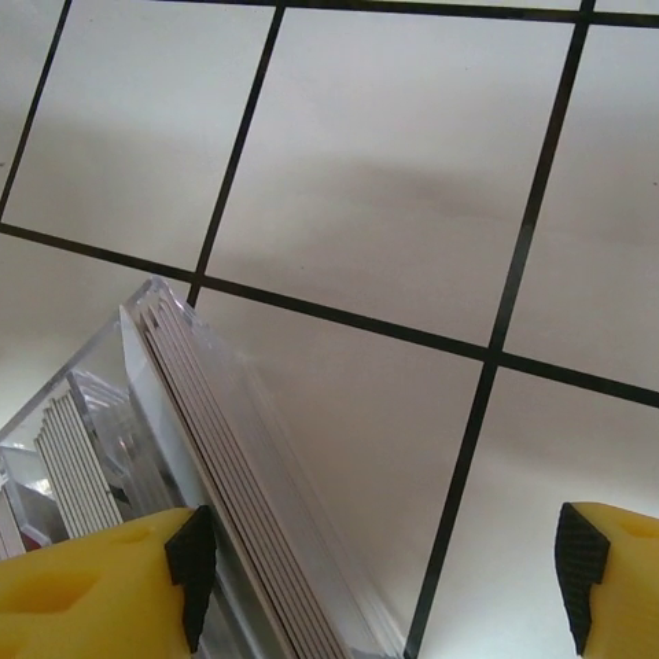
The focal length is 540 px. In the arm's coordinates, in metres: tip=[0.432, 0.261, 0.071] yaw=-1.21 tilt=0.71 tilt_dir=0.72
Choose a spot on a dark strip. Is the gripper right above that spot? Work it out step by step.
Dark strip: at (232, 161)
Spot straight below the gripper: (445, 500)
Error right in the image ≈ -0.067 m
Error up in the image ≈ 0.110 m
Image right, in the arm's axes = (cos(yaw), sin(yaw)) = (cos(-1.21), sin(-1.21)) = (0.353, -0.936)
Image up, in the arm's axes = (-sin(yaw), cos(yaw)) = (0.936, 0.353)
Move = error right × image right + error up × image up = -0.067 × (0.353, -0.936) + 0.110 × (0.936, 0.353) = (0.079, 0.102) m
Target = tip + move = (0.432, 0.261) + (0.079, 0.102) = (0.511, 0.363) m
Distance to move = √(0.079² + 0.102²) = 0.129 m
Lined up (within 0.02 m)? 0.129 ≥ 0.02, so no
